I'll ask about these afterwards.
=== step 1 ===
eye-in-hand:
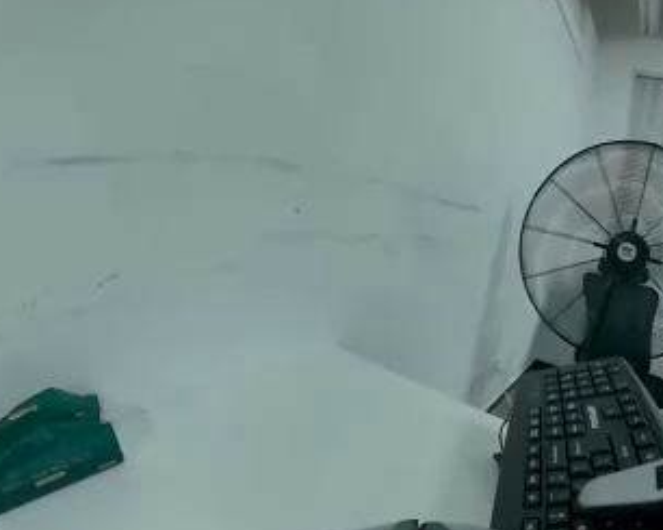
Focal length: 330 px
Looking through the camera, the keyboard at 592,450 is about 17.1 cm away.
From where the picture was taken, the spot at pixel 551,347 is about 207.7 cm away.
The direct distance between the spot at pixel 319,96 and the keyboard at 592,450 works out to 59.2 cm.
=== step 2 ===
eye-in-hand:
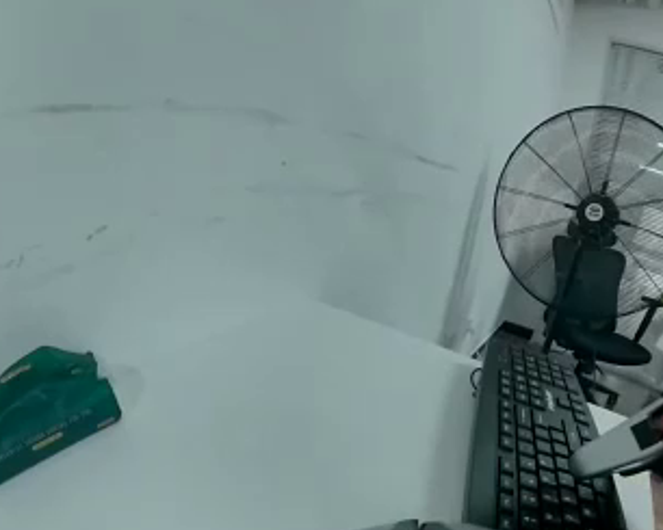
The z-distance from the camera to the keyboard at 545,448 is 21.9 cm.
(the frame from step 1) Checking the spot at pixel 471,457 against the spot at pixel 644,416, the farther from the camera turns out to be the spot at pixel 471,457.
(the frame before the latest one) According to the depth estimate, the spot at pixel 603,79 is 181.0 cm from the camera.
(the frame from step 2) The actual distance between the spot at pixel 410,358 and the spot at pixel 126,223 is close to 41.4 cm.
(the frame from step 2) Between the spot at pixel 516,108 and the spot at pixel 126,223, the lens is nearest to the spot at pixel 126,223.
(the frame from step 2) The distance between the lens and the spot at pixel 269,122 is 50.9 cm.
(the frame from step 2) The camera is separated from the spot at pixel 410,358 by 46.1 cm.
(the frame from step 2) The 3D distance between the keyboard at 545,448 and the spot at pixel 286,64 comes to 60.8 cm.
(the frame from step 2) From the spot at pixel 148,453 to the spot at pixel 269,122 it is 45.7 cm.
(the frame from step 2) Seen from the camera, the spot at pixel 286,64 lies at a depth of 50.1 cm.
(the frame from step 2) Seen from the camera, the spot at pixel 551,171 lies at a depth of 104.7 cm.
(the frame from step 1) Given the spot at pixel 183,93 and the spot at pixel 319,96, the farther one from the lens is the spot at pixel 319,96.
